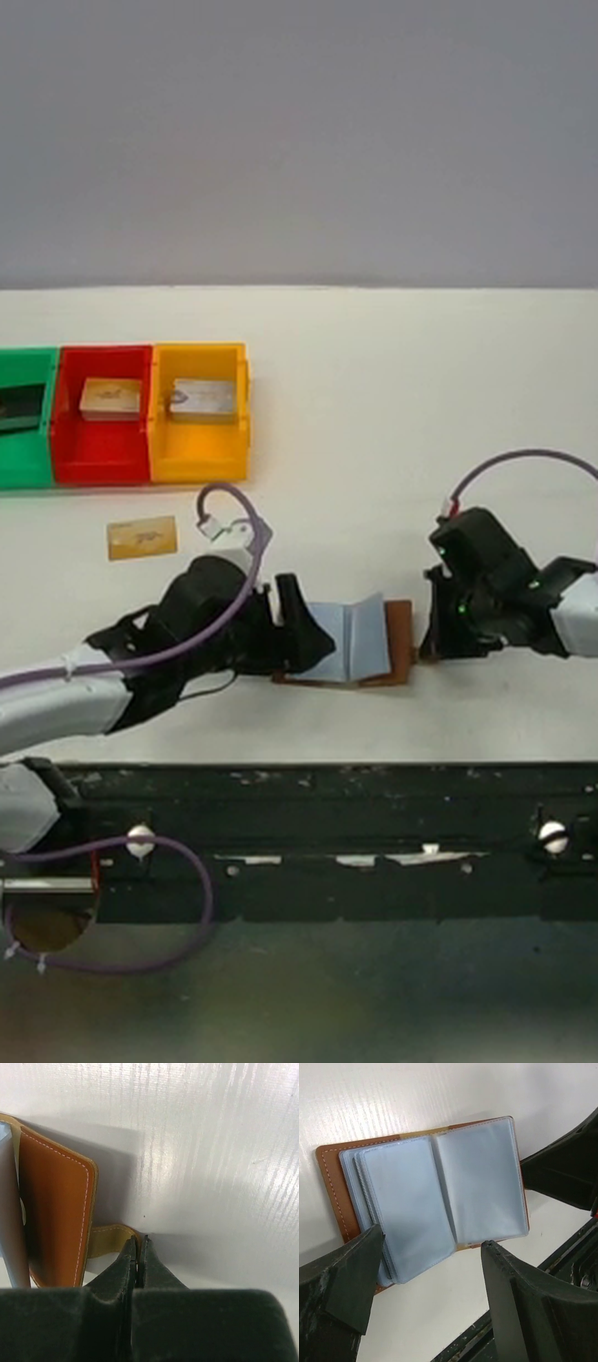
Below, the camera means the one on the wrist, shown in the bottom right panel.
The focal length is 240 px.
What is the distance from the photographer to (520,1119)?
0.262 m

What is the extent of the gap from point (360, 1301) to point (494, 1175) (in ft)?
0.440

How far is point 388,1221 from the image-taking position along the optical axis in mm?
159

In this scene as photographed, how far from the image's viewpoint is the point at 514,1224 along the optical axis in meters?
0.208

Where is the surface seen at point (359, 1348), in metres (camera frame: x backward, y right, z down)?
(-0.169, -0.063, 0.097)

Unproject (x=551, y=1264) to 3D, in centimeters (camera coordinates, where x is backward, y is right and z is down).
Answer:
(-32.8, 13.8, 7.0)

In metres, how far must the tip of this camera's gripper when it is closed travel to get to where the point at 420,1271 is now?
0.038

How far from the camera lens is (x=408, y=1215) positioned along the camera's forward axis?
169 mm

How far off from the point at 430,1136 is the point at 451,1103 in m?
0.042

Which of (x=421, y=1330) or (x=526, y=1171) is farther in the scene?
(x=526, y=1171)

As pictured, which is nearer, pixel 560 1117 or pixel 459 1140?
pixel 459 1140

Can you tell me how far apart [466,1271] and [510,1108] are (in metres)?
0.170

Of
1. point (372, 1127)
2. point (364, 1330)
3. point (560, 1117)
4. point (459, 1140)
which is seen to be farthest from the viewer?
point (560, 1117)

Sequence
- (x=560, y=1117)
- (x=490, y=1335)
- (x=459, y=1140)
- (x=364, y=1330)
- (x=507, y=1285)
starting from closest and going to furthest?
(x=507, y=1285) < (x=364, y=1330) < (x=459, y=1140) < (x=490, y=1335) < (x=560, y=1117)

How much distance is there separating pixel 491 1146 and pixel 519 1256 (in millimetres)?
144

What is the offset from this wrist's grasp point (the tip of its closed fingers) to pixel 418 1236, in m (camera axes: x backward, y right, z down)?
(-0.027, -0.012, -0.004)

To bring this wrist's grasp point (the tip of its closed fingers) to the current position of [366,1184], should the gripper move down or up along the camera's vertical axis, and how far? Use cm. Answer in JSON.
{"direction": "up", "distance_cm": 3.8}

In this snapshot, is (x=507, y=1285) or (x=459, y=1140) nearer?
(x=507, y=1285)

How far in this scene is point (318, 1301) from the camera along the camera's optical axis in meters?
0.075

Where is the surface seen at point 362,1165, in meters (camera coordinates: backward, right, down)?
(-0.148, -0.052, -0.029)

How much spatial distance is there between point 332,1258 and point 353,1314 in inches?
1.04

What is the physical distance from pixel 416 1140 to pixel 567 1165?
5.05 inches

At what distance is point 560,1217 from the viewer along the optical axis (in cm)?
33.2

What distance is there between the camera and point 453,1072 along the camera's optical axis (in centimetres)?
20.3

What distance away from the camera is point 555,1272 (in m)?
0.338

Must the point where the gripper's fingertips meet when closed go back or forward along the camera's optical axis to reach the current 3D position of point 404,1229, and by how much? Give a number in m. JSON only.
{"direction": "forward", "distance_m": 0.019}

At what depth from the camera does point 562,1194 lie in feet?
0.722
